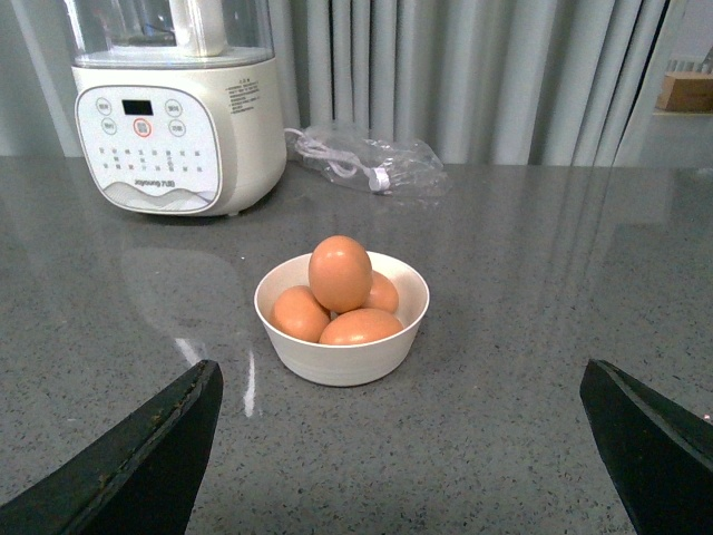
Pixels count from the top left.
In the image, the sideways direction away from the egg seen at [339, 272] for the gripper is right.
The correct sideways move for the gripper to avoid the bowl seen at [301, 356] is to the right.
